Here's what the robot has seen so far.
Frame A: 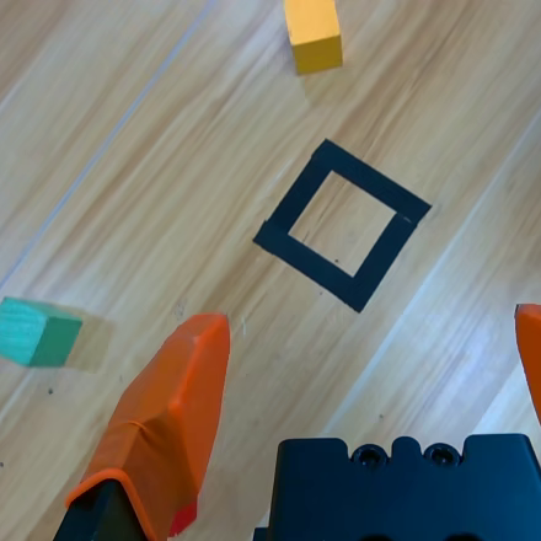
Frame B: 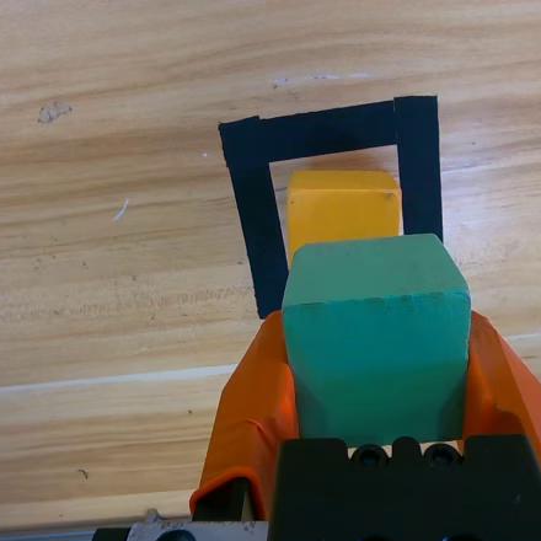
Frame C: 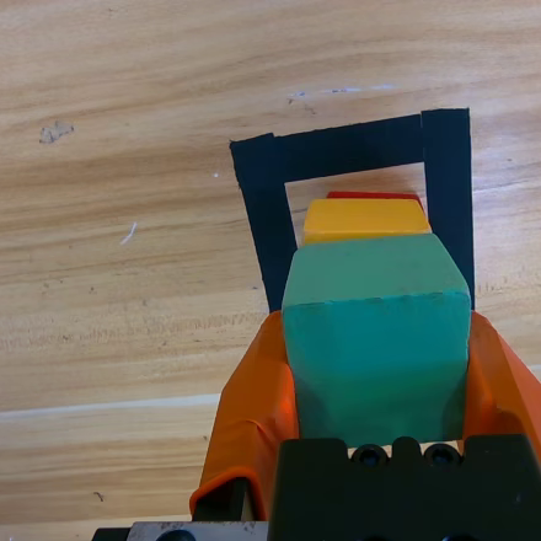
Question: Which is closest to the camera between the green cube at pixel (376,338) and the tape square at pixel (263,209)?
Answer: the green cube

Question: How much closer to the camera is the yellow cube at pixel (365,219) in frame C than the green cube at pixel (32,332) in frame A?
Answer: 0.186 m

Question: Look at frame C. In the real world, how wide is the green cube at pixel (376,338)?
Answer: 0.041 m

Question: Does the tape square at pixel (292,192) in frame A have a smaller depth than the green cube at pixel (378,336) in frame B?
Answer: no

